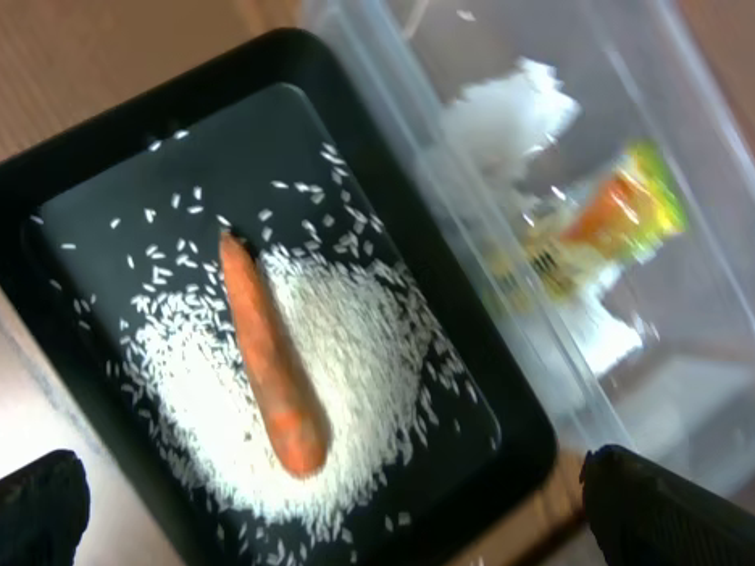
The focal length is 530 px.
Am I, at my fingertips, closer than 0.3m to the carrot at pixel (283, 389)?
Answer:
yep
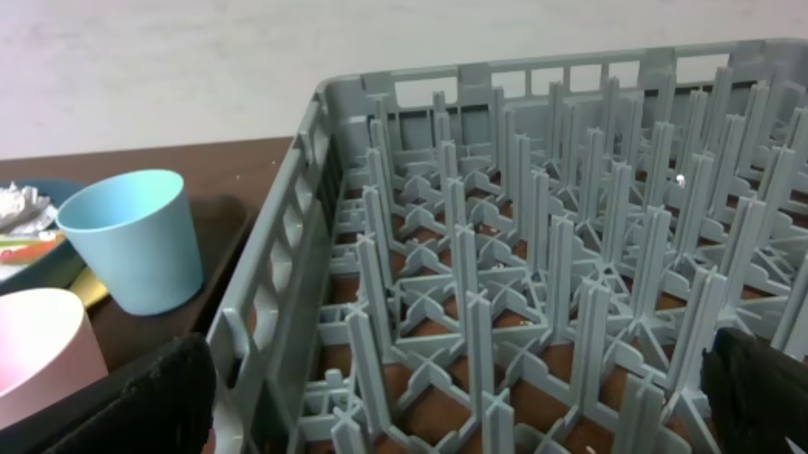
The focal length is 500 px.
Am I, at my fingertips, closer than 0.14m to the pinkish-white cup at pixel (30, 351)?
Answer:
nope
